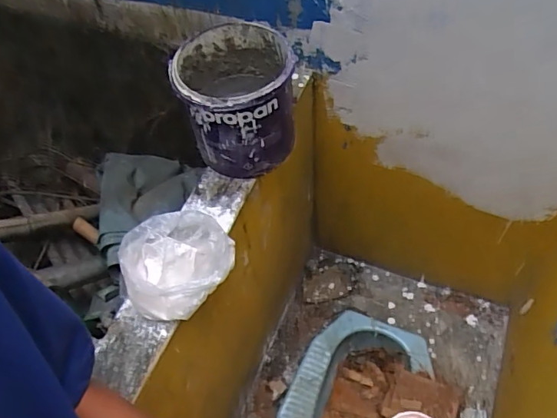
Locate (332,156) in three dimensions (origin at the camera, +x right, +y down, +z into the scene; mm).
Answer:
(129, -126, 1134)

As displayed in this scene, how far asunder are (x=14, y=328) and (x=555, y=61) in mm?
805

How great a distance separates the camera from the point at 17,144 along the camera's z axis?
4.688ft

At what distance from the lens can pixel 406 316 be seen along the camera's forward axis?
140.7cm

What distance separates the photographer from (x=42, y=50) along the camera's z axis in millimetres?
1187

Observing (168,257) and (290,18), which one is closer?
(168,257)

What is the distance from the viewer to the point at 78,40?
1.134 m

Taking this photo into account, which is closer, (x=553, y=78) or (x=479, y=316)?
(x=553, y=78)

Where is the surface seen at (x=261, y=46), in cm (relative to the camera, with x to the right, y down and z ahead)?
(-2.8, -26.9, 78.6)

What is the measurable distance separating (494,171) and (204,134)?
1.980 feet

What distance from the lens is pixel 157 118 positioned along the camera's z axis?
1.246 metres

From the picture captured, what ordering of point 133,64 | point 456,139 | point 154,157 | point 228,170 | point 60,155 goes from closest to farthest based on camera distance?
point 228,170
point 456,139
point 133,64
point 154,157
point 60,155

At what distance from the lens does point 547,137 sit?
33.67 inches

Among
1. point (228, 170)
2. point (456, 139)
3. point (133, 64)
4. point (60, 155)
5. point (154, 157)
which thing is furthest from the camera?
point (60, 155)

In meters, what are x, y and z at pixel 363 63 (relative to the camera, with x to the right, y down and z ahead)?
(0.159, -0.273, 0.890)

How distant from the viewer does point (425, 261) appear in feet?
4.219

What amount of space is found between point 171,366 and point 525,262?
0.851 m

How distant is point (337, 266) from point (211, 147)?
2.641 feet

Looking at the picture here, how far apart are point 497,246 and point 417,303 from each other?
1.221 feet

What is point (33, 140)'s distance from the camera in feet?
4.647

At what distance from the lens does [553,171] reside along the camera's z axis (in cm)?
91.3

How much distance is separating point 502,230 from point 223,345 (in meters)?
0.682

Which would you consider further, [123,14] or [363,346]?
[363,346]
